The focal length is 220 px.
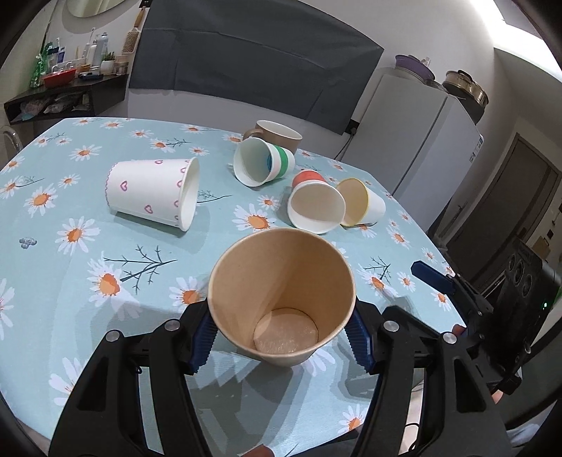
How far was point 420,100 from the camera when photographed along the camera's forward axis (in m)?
0.692

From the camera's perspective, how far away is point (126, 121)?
1.193 feet

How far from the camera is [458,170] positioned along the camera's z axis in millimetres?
800

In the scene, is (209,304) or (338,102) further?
(338,102)

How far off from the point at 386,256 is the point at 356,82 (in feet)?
3.385

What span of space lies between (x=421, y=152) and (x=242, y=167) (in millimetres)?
793

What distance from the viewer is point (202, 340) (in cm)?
7.8

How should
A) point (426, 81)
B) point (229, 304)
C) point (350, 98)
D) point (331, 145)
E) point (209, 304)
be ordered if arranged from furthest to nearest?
point (331, 145) > point (350, 98) > point (426, 81) > point (229, 304) > point (209, 304)

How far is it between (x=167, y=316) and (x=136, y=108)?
105.2cm

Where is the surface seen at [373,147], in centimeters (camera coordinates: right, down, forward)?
(48.0, -42.1, 98.9)

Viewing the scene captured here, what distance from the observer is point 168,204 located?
16.8 centimetres

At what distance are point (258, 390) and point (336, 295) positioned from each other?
92mm

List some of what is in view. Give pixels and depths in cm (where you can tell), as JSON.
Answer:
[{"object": "daisy tablecloth", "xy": [53, 264]}, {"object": "fridge", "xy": [422, 148], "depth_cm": 72.2}, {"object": "brown paper cup", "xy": [281, 295], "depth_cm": 15.4}, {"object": "brown mug", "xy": [278, 135], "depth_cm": 37.1}]

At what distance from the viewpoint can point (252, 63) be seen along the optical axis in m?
0.754

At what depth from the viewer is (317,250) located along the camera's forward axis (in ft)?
0.391

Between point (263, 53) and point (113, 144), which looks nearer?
point (113, 144)

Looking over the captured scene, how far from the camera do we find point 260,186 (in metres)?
0.339

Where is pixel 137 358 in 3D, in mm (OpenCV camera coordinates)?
(-58, 52, 62)
